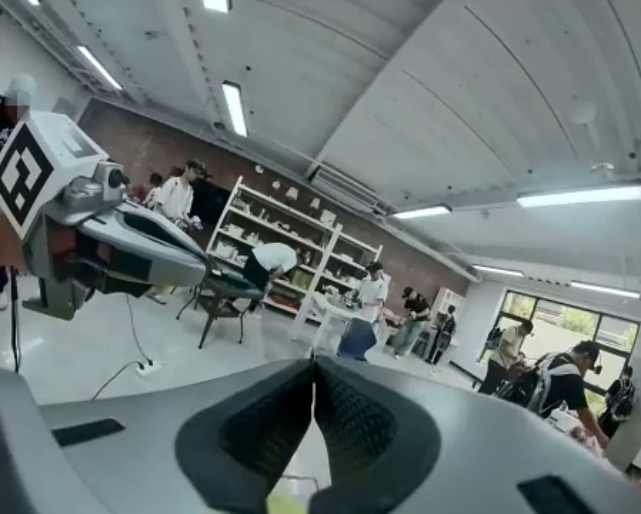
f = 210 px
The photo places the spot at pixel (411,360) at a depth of 13.5 ft.
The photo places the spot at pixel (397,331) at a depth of 14.1 ft.
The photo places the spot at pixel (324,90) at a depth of 6.1 ft.
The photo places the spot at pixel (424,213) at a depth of 9.5 ft.
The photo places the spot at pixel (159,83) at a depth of 7.8 ft.
